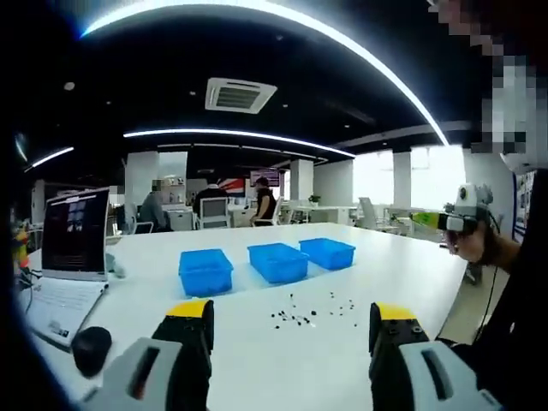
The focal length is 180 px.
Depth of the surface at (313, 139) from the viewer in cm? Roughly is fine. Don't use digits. Four hundred thirty-four centimetres
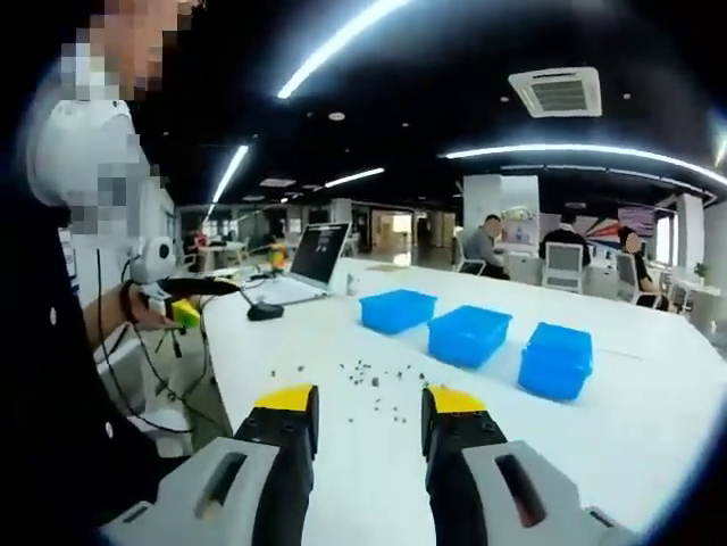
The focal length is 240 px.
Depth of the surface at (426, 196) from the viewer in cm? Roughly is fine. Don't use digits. Four hundred ninety-three centimetres
